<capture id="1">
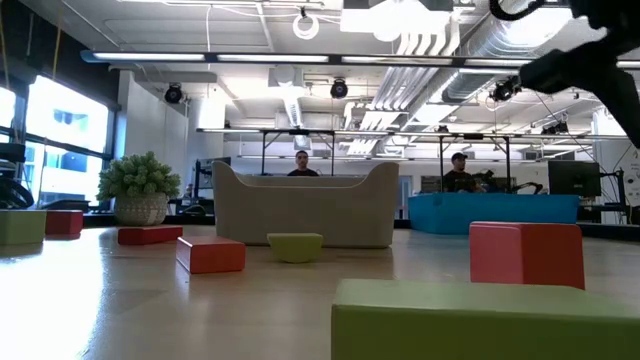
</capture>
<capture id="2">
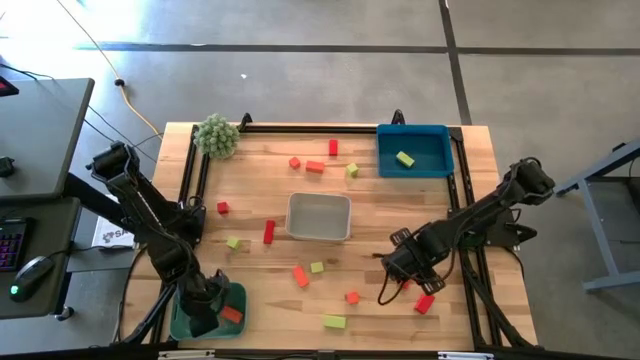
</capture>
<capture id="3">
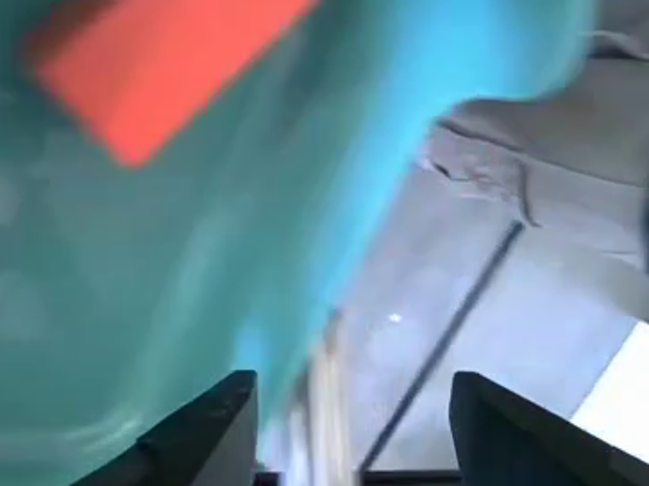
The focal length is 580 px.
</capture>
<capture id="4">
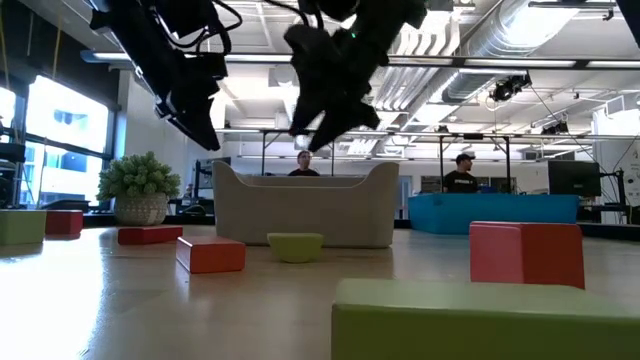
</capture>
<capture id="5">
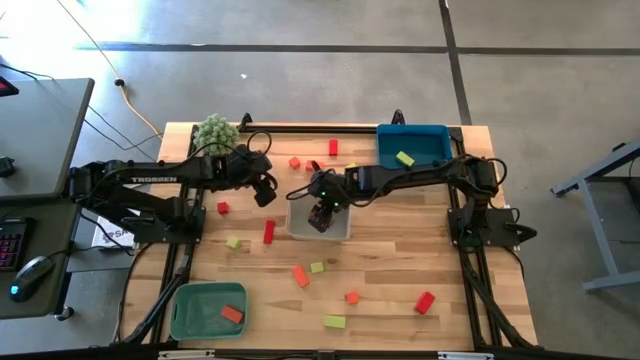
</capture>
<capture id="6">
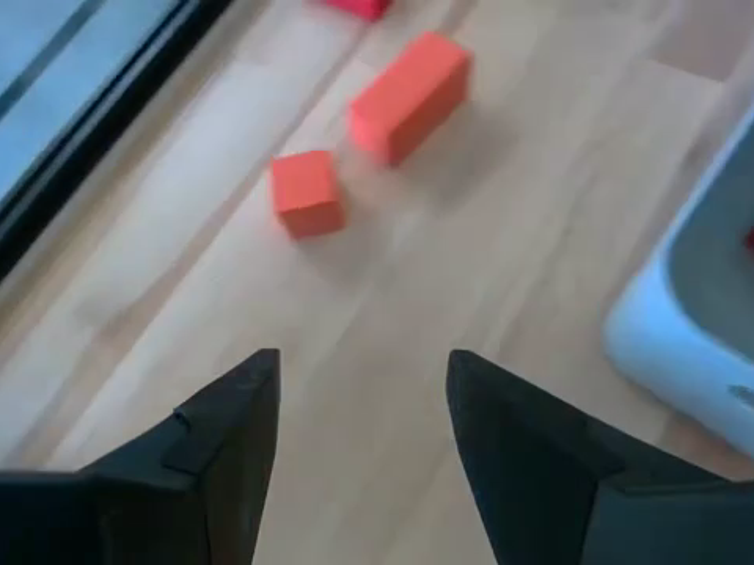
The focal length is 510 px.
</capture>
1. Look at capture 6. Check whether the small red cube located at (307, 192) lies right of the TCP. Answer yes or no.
No.
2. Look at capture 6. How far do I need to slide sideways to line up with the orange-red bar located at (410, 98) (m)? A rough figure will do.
0.03 m right, roughly.
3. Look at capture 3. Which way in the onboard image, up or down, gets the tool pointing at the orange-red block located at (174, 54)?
Up from the camera's view.
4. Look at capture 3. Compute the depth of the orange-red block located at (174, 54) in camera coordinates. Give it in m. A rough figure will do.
It's roughly 0.13 m from the lens.
